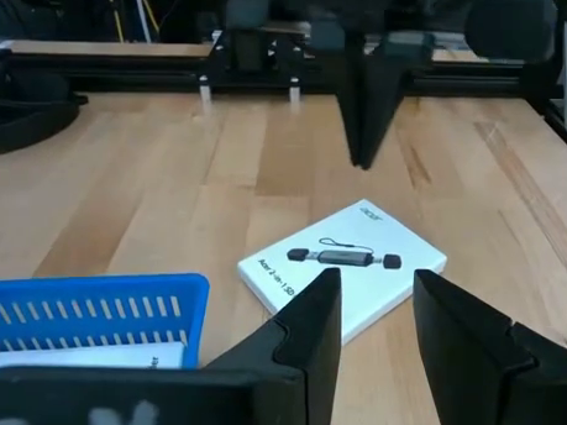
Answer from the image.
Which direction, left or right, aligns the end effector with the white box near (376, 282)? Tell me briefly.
Should be right.

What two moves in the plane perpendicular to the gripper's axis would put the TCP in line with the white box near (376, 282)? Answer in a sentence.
It's 0.8 inches to the right and 2.8 inches down in the gripper's frame.

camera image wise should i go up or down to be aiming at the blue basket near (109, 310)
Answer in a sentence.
Nudge it down.

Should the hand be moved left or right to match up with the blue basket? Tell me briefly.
My answer: left.

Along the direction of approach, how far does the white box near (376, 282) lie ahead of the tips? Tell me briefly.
5.1 inches ahead.

